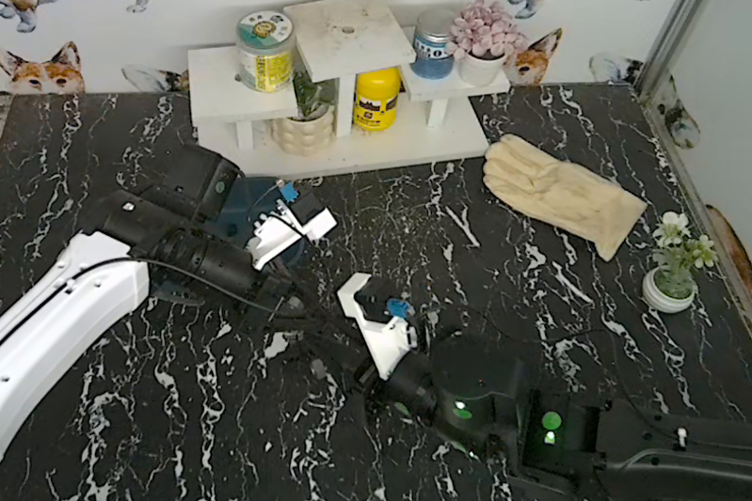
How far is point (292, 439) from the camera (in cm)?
86.3
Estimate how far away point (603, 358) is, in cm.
92.6
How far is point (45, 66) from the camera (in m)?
1.23
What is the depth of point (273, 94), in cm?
101.7
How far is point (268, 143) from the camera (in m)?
1.15
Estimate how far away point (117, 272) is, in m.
0.54
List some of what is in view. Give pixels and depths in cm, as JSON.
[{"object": "white tiered display shelf", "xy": [349, 99], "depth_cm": 109.8}, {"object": "beige work glove", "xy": [583, 204], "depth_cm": 108.4}, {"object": "pink flower pot", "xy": [482, 39], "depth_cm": 94.6}, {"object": "woven pot green plant", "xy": [310, 132], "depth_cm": 108.1}, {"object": "yellow can", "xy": [378, 91], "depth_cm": 109.5}]
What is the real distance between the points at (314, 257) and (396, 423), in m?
0.26
